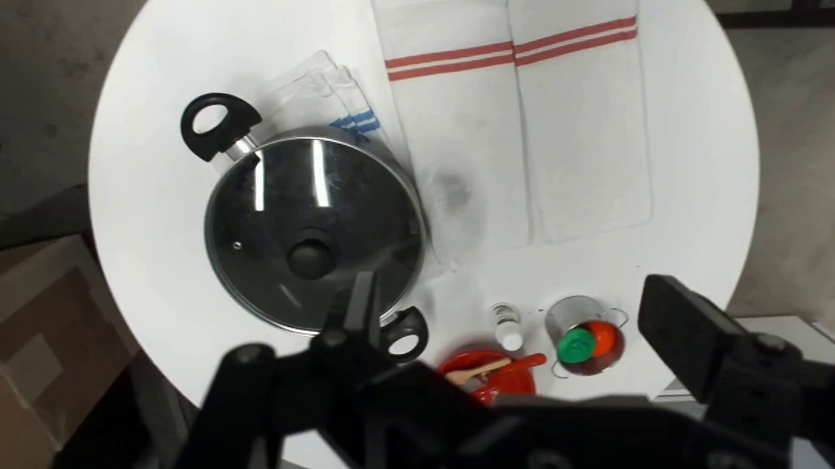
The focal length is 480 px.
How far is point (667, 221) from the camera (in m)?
0.644
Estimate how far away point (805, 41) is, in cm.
116.9
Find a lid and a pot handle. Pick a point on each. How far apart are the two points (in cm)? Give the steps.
Lid: at (274, 209), depth ≈ 51.6 cm
Pot handle: at (242, 121), depth ≈ 49.0 cm
Offset in the image plane ≈ 9.2 cm
Depth offset = 51.6 − 49.0 = 2.6 cm
Straight-line distance = √(offset in the image plane² + depth offset²) = √(9.2² + 2.6²) = 9.6 cm
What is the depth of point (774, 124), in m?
1.245
